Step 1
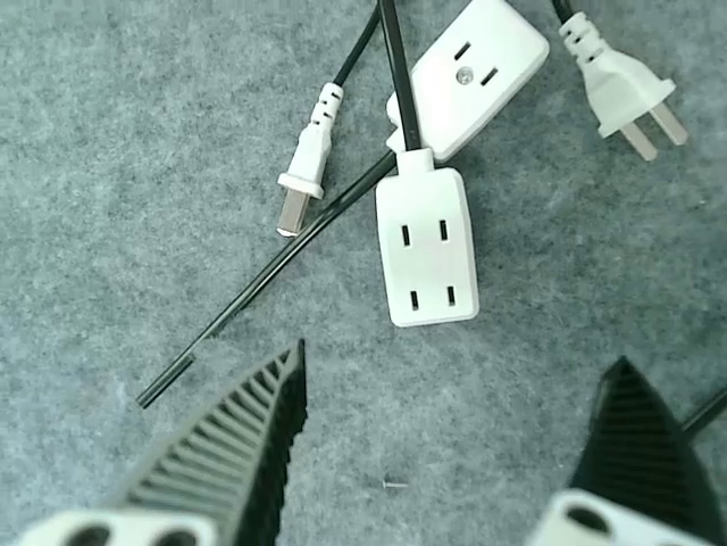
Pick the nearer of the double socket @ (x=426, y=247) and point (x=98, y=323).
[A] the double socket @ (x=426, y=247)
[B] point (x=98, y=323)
A
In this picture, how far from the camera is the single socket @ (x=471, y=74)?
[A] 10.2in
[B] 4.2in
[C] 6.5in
C
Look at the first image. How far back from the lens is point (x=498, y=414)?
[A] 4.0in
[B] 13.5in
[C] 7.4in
C
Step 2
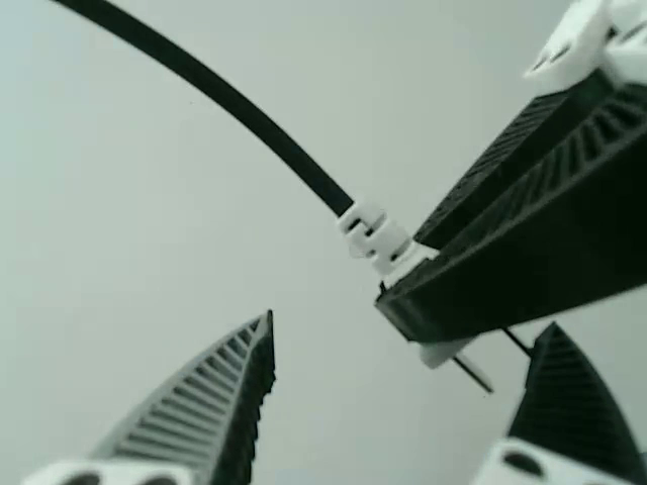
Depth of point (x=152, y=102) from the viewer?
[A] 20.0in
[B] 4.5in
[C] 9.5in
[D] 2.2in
A
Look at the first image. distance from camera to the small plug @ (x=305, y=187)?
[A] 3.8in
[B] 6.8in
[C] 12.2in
B
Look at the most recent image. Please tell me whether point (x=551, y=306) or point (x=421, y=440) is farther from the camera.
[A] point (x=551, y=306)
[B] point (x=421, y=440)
B
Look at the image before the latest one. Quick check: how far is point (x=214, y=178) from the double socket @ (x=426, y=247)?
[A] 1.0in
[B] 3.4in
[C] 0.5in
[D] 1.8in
B
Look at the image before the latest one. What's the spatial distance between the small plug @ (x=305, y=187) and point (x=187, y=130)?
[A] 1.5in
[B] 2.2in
B
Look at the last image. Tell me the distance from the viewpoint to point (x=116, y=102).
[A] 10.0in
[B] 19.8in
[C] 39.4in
B
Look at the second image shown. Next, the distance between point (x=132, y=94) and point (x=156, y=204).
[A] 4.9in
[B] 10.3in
A
